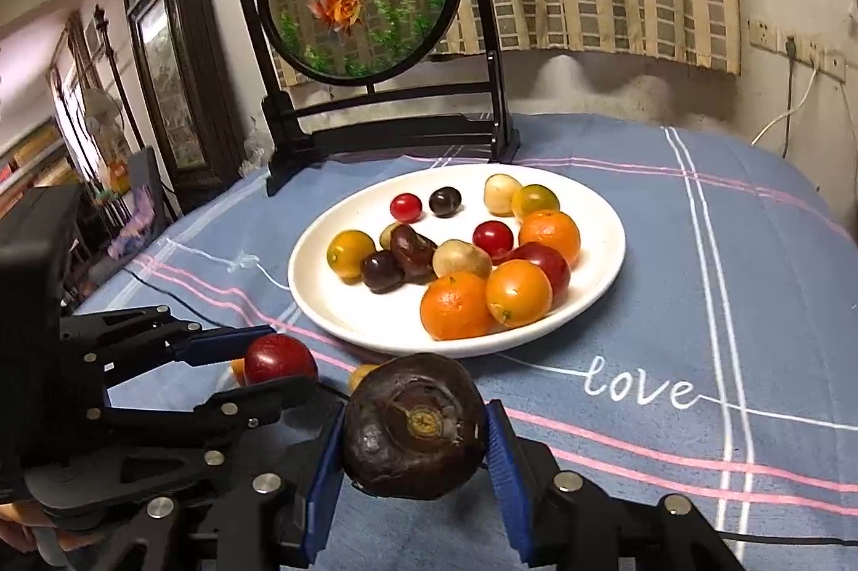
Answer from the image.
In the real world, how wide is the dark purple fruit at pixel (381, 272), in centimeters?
Around 2.9 cm, I'd say.

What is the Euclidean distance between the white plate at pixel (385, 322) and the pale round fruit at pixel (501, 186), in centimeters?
They're about 16.0 cm apart.

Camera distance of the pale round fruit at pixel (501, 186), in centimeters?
Approximately 30.9 cm.

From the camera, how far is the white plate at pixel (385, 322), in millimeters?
Maybe 253 mm.

